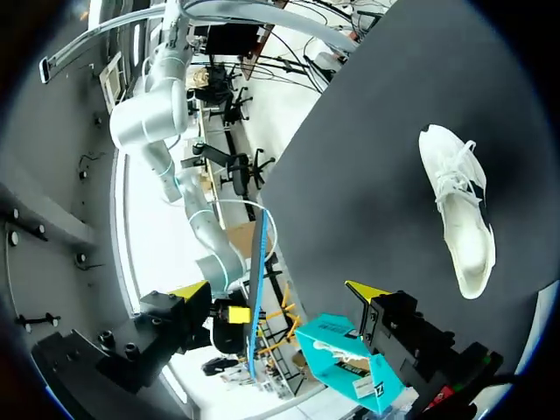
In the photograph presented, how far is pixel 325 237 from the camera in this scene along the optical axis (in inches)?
23.68

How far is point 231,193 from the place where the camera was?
3.33 metres

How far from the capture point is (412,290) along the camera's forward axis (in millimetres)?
328

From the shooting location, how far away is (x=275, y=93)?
6.605 feet

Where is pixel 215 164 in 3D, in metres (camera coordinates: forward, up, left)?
(2.967, 0.850, 1.069)

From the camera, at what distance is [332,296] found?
0.62 m

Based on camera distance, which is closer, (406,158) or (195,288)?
(195,288)

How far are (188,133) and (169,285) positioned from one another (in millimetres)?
3232

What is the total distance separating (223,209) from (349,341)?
3.10 metres

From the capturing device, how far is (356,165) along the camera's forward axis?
42.6 cm

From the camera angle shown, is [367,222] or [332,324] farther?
[332,324]

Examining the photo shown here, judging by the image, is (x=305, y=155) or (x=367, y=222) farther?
(x=305, y=155)

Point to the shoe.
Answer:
[459, 211]

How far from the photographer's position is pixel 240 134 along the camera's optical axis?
3449 millimetres

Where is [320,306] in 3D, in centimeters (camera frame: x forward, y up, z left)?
(71.3, -39.7, -18.4)

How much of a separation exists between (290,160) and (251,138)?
2558mm

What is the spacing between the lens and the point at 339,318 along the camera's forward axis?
57.9 centimetres

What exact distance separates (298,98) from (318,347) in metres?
2.05
